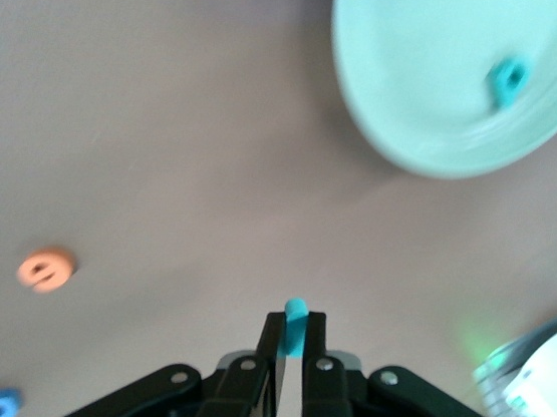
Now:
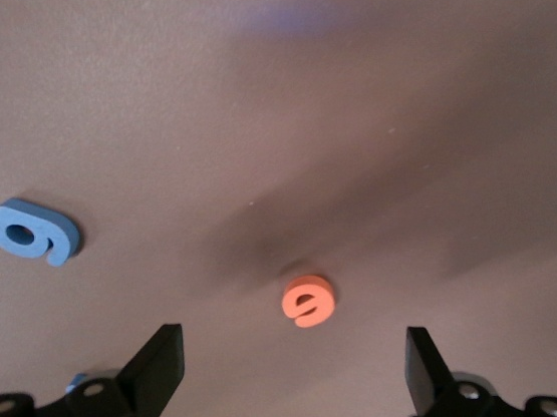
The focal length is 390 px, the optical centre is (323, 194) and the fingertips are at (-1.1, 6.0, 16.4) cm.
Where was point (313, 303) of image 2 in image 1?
[50, 269]
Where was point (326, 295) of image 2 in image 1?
[61, 263]
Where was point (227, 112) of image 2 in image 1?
out of view
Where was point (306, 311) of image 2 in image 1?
[45, 277]
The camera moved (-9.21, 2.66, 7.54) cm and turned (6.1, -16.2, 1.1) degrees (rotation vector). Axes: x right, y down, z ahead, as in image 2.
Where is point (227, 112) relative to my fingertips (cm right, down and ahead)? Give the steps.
Match in image 1: out of view, so can't triangulate
Depth ≈ 16.2 cm
Right of the camera = (x - centre x) * depth / focal length = (227 - 323) * 16.2 / 390 = -4.0 cm
Down from the camera = (y - centre y) * depth / focal length = (112 - 194) * 16.2 / 390 = -3.4 cm
Offset = (right, down, depth) - fingertips = (-4.0, -3.4, 16.2) - (-1.1, 6.0, 16.4) = (-2.9, -9.4, -0.2) cm
Between the fingers? no
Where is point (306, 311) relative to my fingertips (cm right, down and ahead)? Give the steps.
Match in image 1: (45, 277)
Lens distortion: small
Corrected for the turn = (45, 277) rotated by (-6.1, 16.2, -1.1) degrees = (183, 311)
Shift in x = 183 - 306 = -123 px
Pixels from centre = 183 - 323 = -140 px
Depth = (focal length * move right - pixels from centre * move ahead) / shift = (390 * (-9.21) - (-140) * 7.54) / (-123) = (-3591.9 - (-1055.6)) / (-123) = -2536.3 / (-123) = 20.6 cm
Right of the camera = (x - centre x) * depth / focal length = (306 - 323) * 20.6 / 390 = -0.9 cm
Down from the camera = (y - centre y) * depth / focal length = (311 - 194) * 20.6 / 390 = 6.2 cm
Offset = (right, down, depth) - fingertips = (-0.9, 6.2, 20.6) - (-1.1, 6.0, 16.4) = (0.2, 0.2, 4.2) cm
Between the fingers? no
